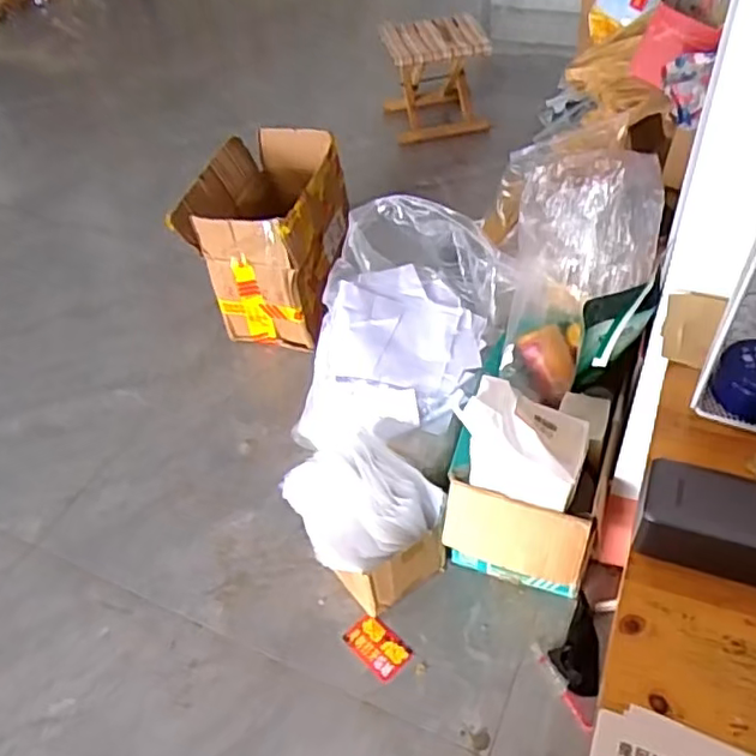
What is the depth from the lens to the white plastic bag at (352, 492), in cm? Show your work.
Opposite edges: (317, 560), (441, 489)
Actual size across the line of sight ≈ 19.7 cm
Apparent size = √((441 - 317)² + (560 - 489)²) = 143 px
Focal length ≈ 700 px
Distance from the camera = focal length · actual size / apparent size = 700 · 19.7 / 143 = 96.4 cm
